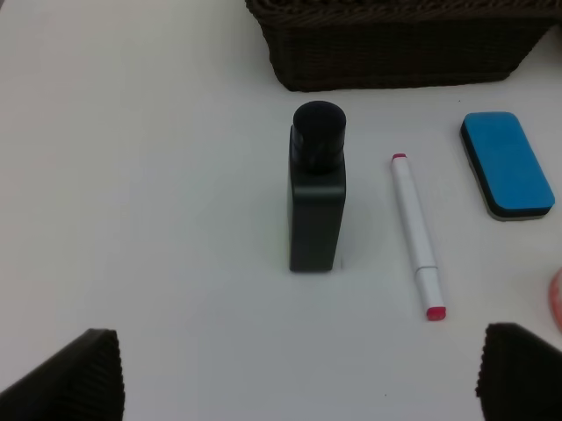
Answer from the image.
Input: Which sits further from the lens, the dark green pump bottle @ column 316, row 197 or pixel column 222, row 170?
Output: Pixel column 222, row 170.
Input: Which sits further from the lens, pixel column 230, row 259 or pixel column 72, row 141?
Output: Pixel column 72, row 141.
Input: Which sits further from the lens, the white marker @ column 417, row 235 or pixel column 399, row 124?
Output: Pixel column 399, row 124.
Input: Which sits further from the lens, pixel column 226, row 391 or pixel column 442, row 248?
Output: Pixel column 442, row 248.
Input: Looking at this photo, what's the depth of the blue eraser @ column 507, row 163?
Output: 461 mm.
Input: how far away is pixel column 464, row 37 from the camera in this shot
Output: 476 mm.
